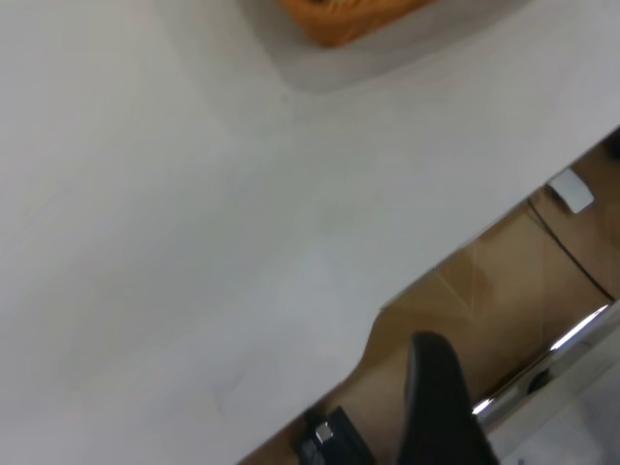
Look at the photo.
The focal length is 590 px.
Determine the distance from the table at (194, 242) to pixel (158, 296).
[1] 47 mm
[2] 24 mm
1
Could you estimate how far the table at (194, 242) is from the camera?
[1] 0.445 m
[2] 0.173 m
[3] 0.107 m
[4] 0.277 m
1
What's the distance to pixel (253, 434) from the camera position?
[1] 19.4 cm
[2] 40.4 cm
2
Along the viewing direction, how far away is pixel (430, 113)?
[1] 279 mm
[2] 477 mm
2
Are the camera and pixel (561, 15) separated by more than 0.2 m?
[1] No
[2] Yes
2
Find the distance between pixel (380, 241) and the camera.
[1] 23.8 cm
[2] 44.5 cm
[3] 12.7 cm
2
